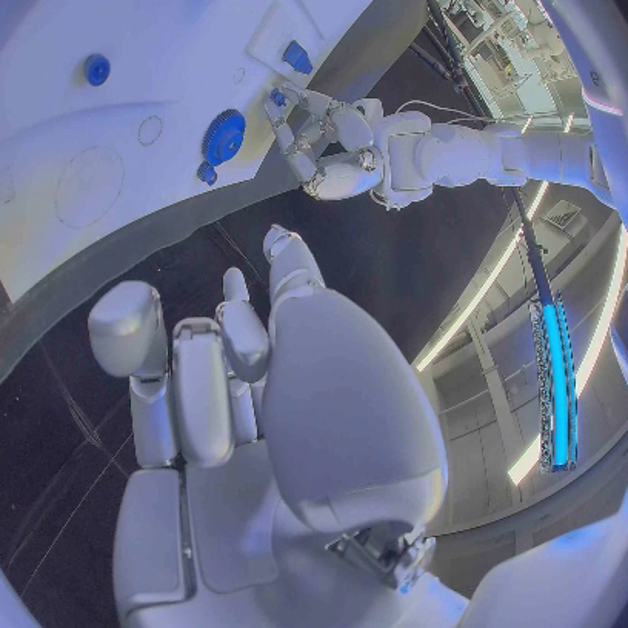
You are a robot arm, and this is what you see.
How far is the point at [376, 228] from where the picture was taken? roughly 93.9 centimetres
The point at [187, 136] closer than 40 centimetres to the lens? yes
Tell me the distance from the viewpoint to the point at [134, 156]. roughly 11.6 centimetres
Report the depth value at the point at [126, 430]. roughly 43.3 centimetres
